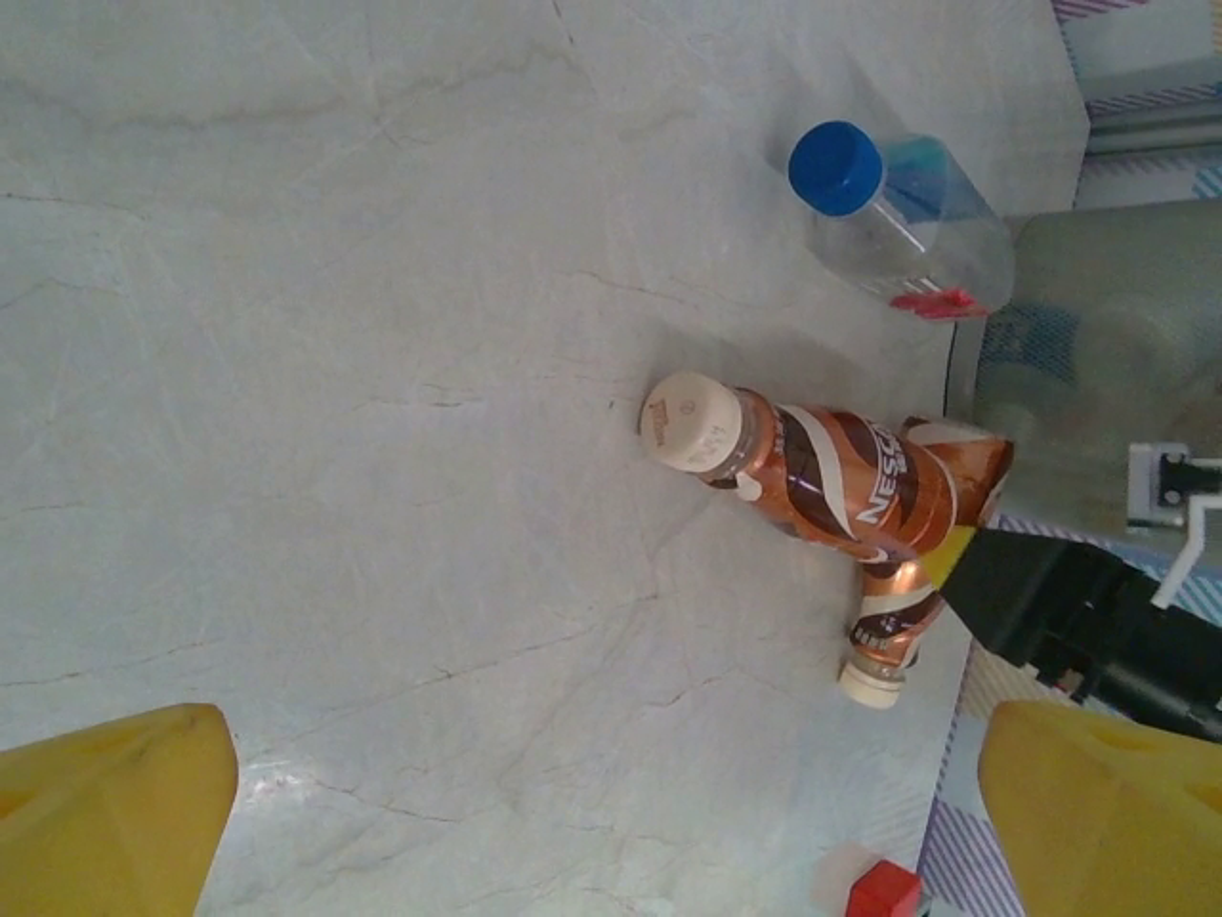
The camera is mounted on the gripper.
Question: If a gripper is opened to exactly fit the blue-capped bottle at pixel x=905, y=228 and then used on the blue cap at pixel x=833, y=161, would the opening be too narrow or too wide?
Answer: too wide

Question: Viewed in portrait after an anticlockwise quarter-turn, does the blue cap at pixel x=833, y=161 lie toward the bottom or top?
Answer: top

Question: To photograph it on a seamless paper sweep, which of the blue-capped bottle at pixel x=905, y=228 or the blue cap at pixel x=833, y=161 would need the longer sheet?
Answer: the blue-capped bottle

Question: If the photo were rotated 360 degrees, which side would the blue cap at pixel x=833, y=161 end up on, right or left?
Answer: right

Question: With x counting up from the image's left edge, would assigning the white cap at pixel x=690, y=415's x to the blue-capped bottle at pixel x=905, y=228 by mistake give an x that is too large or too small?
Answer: too small

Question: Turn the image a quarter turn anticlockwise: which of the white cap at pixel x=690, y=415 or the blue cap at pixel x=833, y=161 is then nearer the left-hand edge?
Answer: the blue cap

